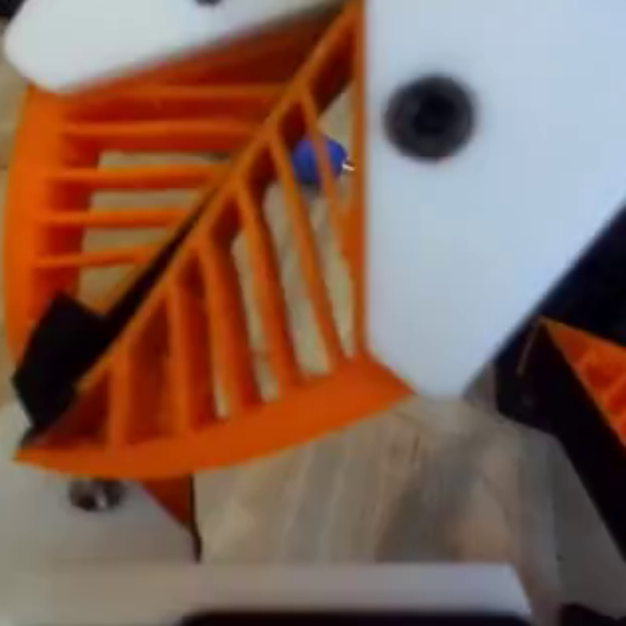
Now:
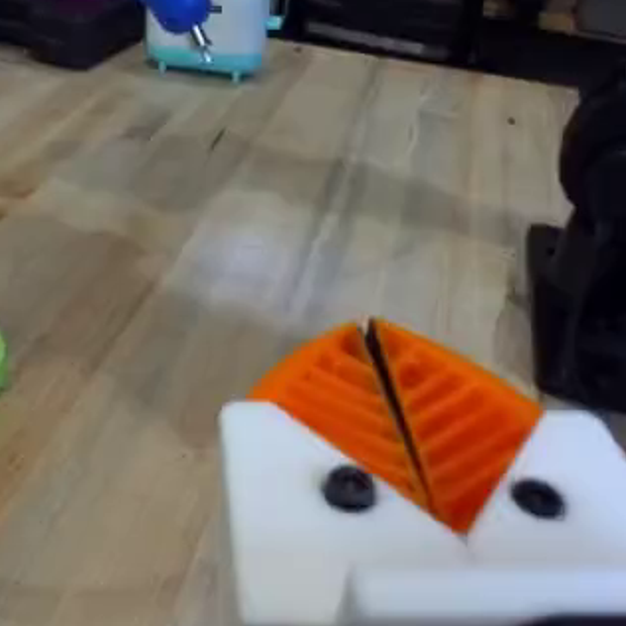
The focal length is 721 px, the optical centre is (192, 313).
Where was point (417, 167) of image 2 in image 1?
hidden
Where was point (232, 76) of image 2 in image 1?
hidden
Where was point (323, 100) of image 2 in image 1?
hidden
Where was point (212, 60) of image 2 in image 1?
hidden
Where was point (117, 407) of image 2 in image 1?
hidden
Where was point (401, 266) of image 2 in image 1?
hidden
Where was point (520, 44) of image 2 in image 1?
hidden
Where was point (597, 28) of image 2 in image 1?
hidden
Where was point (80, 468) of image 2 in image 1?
hidden
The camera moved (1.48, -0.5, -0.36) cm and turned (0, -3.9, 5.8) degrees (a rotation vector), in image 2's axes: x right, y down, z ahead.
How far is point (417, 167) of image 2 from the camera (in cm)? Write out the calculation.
In image 1: hidden, so can't triangulate
Estimated depth ≈ 65.6 cm
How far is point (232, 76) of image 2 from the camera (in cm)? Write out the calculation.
In image 1: hidden, so can't triangulate
Estimated depth ≈ 80.1 cm
